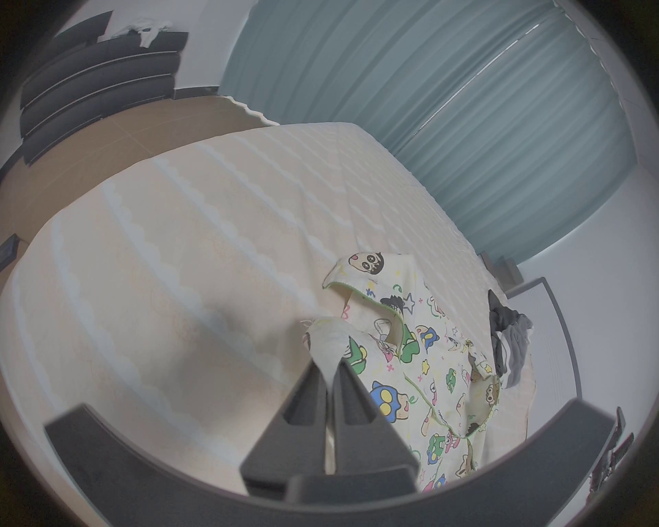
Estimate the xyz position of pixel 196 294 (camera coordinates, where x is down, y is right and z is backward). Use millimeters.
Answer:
(27, -111, -128)

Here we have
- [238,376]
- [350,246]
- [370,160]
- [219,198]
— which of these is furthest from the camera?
[370,160]

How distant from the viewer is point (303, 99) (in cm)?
106.0

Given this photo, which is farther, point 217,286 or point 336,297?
point 336,297

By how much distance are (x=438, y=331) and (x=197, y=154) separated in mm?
462

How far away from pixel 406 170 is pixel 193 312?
1179mm

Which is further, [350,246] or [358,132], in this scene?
[358,132]

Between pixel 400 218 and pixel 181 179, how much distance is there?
472mm

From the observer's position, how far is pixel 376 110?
3.161ft

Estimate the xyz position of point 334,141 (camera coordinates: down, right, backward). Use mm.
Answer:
(-384, 17, -496)

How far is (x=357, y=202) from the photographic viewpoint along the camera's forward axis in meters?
0.356

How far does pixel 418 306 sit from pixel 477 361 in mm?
274

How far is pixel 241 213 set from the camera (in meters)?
0.193

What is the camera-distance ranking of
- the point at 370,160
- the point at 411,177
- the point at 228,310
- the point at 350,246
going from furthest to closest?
the point at 411,177
the point at 370,160
the point at 350,246
the point at 228,310

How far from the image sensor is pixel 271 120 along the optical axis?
1.244 meters

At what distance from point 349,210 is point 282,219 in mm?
143

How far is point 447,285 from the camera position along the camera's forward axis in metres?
0.434

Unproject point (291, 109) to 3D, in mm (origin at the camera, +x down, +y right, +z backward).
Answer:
(-1240, -303, -1144)

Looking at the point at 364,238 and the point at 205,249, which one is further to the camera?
the point at 364,238

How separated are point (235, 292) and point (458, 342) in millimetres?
396

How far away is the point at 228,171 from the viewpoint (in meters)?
0.213

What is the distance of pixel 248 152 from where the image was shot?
10.17 inches

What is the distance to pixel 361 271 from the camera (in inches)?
8.15
